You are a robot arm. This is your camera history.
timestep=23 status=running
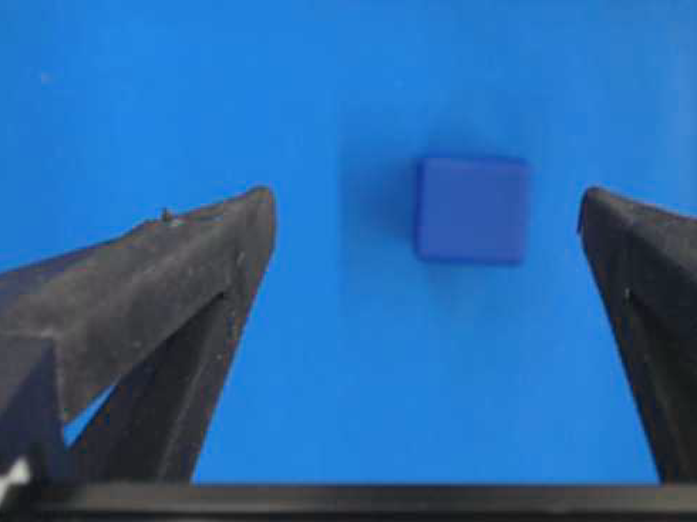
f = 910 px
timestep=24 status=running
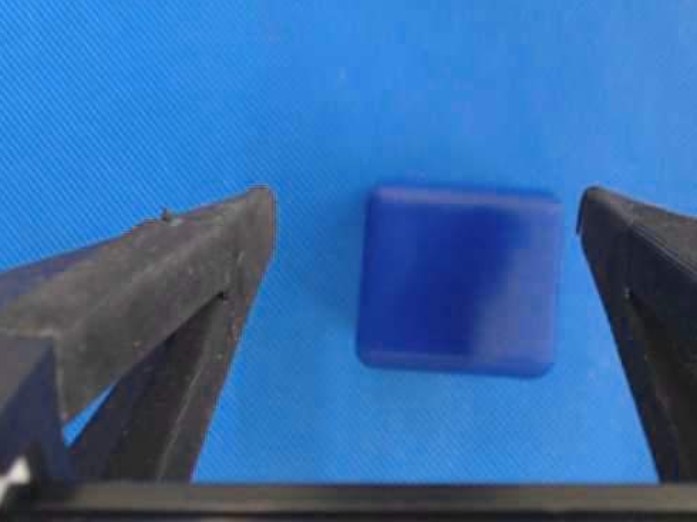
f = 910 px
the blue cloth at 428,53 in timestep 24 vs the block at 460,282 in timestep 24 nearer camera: the block
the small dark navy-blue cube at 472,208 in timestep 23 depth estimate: 31.9 centimeters
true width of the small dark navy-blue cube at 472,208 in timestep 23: 4.1 centimeters
